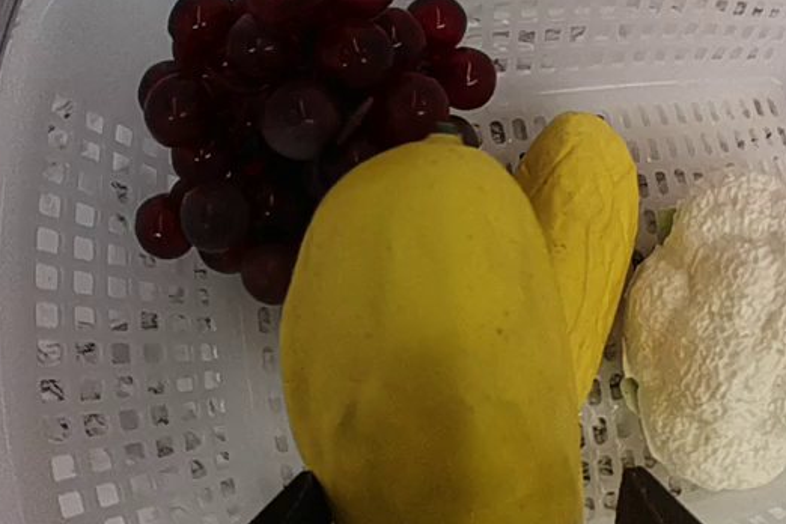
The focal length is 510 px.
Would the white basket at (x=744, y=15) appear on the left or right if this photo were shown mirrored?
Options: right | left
left
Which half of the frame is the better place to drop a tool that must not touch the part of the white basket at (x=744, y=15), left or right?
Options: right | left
left
